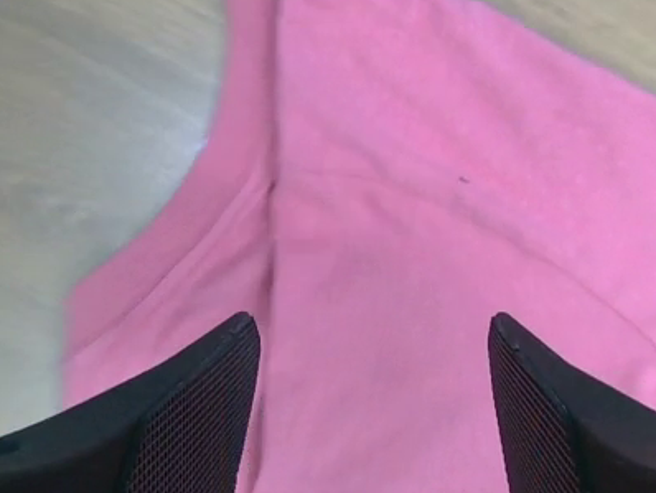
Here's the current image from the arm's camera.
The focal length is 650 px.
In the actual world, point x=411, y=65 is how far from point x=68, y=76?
0.144 m
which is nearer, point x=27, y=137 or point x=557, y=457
point x=557, y=457
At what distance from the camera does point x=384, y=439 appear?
0.293 m
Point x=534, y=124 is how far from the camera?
0.293 m
